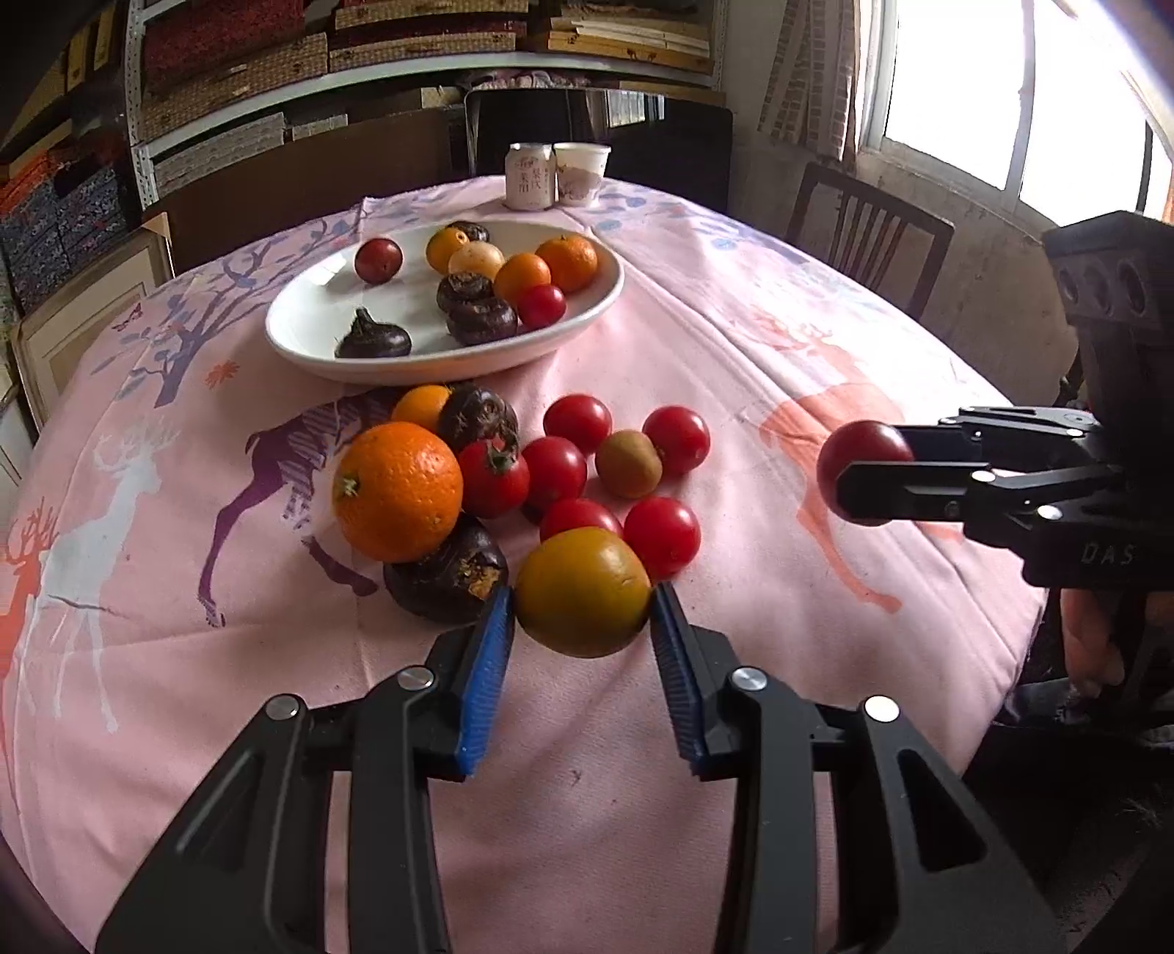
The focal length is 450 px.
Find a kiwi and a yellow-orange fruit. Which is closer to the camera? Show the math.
Kiwi: at (628, 464), depth: about 18.3 cm
Yellow-orange fruit: at (582, 591), depth: about 10.8 cm
Comparison: 10.8 < 18.3
Closer: yellow-orange fruit
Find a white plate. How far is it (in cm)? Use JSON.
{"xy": [309, 309], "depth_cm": 27.8}
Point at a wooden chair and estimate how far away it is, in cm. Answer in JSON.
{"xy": [866, 221], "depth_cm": 68.5}
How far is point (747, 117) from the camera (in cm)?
115.9
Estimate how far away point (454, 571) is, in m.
0.14
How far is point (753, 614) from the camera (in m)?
0.15
